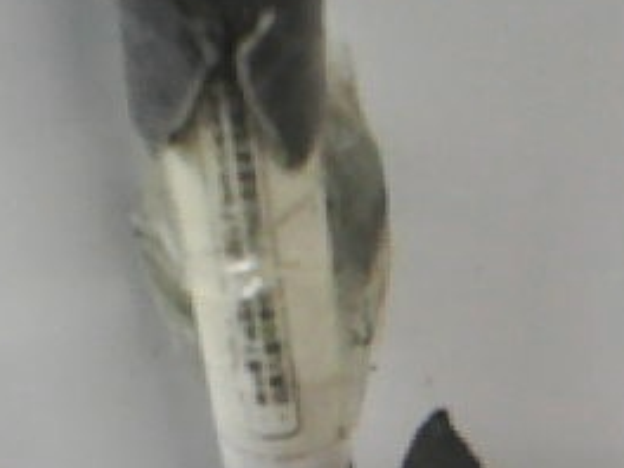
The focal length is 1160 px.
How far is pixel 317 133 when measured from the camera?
115 mm

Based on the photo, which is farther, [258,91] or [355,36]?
[355,36]

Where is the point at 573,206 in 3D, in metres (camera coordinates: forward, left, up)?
(0.148, -0.032, 0.003)

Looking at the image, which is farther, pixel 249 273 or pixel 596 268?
pixel 596 268

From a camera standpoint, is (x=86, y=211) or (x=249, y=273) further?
(x=86, y=211)

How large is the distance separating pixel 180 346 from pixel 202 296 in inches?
1.02

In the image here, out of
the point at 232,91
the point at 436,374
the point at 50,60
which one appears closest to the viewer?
the point at 232,91

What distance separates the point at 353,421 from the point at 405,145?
3.4 centimetres

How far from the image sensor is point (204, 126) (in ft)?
0.360

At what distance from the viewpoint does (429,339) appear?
15.0 cm

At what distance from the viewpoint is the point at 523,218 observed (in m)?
0.147

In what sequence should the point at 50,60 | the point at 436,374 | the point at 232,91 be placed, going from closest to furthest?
the point at 232,91, the point at 50,60, the point at 436,374

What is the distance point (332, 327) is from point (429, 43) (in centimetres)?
3.7

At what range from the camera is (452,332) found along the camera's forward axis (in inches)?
5.91

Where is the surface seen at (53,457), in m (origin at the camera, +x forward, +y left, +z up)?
(0.146, 0.033, -0.029)

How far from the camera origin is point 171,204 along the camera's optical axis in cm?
11.9

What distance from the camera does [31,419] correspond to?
14.4 cm

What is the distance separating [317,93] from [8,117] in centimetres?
4.0

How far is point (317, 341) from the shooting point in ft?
0.399

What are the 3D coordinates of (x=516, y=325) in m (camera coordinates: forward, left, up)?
(0.151, -0.026, -0.012)

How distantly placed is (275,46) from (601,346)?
0.070m

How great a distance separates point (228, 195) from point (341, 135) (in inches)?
0.66

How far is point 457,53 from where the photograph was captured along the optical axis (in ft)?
0.457
